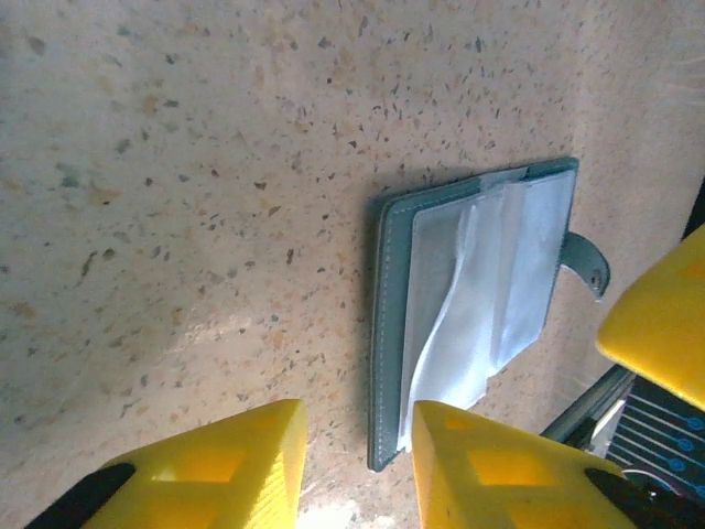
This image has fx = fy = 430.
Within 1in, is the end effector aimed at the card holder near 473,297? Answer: no
